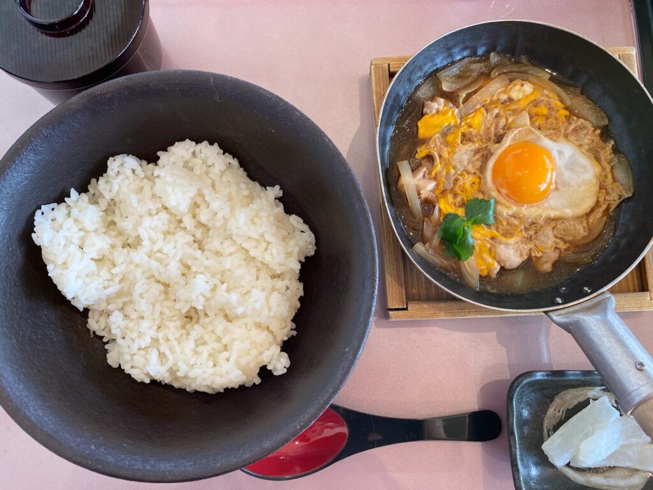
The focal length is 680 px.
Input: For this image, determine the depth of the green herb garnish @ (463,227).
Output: ~388mm
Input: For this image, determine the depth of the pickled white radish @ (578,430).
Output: ~393mm
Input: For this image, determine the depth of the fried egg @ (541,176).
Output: ~413mm
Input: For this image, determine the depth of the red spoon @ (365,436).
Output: ~400mm
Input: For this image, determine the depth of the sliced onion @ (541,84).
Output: ~428mm
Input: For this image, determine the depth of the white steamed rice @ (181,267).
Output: ~348mm
